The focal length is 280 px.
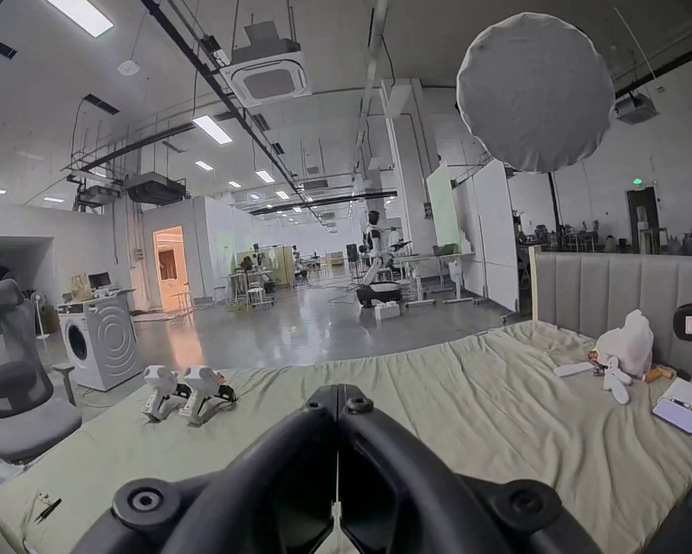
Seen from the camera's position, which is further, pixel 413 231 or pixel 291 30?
pixel 413 231

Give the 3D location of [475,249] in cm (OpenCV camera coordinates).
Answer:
(190.1, -38.4, 376.3)

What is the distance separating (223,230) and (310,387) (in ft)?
23.607

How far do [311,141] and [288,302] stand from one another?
203.01 inches

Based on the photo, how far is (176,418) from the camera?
0.753 metres

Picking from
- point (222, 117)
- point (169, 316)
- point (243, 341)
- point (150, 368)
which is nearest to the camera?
point (150, 368)

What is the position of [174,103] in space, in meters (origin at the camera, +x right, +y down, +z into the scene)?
(-3.942, -3.978, 4.703)

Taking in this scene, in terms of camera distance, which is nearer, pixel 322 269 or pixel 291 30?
pixel 291 30

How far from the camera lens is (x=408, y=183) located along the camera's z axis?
5.930 metres

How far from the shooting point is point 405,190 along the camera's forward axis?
594.0 cm

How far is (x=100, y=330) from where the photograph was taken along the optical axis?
1782mm

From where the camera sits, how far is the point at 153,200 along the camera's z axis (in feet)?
19.539

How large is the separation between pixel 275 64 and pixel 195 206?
5108 millimetres

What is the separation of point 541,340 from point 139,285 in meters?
8.124

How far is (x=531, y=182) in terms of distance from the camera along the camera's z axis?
7.784 m

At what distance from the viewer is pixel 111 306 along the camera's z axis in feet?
6.398

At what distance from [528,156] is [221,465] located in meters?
1.787

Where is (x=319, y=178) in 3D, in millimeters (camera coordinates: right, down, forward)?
(-780, -2951, 7933)

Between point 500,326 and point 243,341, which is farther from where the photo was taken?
point 243,341

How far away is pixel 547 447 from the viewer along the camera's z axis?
0.441 meters

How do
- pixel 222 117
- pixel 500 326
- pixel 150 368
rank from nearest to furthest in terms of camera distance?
pixel 150 368 → pixel 500 326 → pixel 222 117

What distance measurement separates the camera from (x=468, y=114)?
1.126m

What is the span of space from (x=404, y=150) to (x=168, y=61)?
5.512 metres
